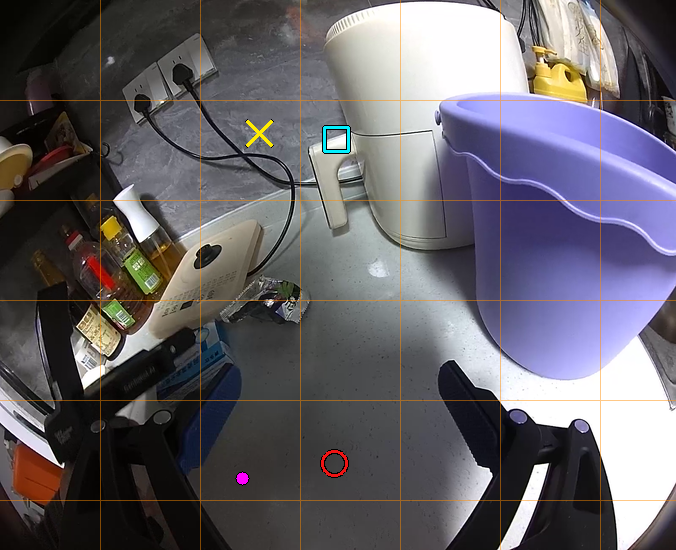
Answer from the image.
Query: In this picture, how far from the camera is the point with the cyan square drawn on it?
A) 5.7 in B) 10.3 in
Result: B
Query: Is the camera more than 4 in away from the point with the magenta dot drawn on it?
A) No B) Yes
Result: B
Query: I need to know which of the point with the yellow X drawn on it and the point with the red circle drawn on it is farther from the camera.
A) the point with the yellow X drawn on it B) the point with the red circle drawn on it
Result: A
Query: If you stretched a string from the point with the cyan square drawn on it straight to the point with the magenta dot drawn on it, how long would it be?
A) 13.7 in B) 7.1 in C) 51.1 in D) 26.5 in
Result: A
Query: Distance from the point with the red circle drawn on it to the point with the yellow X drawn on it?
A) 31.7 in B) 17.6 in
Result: B
